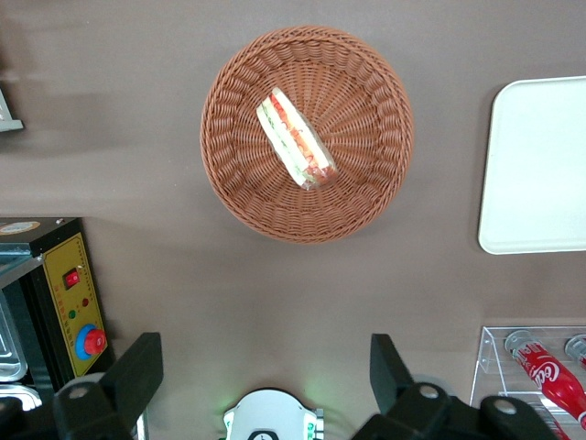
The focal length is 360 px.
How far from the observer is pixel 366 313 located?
0.638 meters

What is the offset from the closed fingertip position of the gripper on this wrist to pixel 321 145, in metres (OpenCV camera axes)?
(0.046, -0.153, 0.288)

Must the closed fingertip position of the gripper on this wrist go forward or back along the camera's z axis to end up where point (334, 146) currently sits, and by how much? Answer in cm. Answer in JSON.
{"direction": "forward", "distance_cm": 36.4}

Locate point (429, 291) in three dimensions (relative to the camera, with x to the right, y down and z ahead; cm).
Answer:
(23.5, 11.7, 61.9)

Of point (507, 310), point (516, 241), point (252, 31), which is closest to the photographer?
point (252, 31)

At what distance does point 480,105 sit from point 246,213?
37.7 centimetres

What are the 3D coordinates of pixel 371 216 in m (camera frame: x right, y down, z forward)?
(0.110, -0.012, 0.518)

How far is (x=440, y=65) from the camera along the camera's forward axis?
1.640ft

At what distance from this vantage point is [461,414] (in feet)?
0.331

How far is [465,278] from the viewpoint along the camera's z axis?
1.992 feet

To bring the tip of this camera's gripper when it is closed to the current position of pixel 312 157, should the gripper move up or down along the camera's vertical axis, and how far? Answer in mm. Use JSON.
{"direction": "up", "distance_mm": 134}

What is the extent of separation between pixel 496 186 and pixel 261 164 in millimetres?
368

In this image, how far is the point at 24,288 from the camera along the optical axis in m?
0.494

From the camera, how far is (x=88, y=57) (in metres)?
0.516

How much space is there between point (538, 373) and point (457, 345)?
0.129 meters

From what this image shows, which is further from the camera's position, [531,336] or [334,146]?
[531,336]

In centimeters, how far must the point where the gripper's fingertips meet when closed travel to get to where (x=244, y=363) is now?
57.3

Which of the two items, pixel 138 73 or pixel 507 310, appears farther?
pixel 507 310

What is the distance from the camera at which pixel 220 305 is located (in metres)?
0.646

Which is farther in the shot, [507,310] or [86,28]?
[507,310]

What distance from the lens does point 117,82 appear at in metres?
0.526

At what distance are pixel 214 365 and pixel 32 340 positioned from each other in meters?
0.305

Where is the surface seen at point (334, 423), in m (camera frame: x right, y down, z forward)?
(0.081, 0.410, 0.728)

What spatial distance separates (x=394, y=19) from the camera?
484mm

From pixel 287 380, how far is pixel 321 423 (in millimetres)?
122

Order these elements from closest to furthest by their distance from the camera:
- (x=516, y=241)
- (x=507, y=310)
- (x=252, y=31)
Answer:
(x=252, y=31) < (x=516, y=241) < (x=507, y=310)

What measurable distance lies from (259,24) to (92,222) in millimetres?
420
